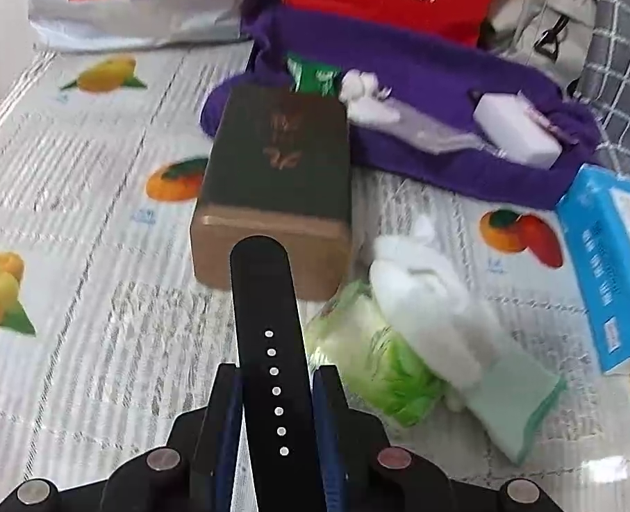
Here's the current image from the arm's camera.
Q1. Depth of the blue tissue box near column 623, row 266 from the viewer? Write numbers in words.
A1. twenty-four centimetres

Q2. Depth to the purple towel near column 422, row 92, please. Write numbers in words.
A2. forty centimetres

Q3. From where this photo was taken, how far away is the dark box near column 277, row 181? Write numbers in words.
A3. twenty-two centimetres

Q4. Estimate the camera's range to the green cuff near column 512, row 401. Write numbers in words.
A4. twenty-two centimetres

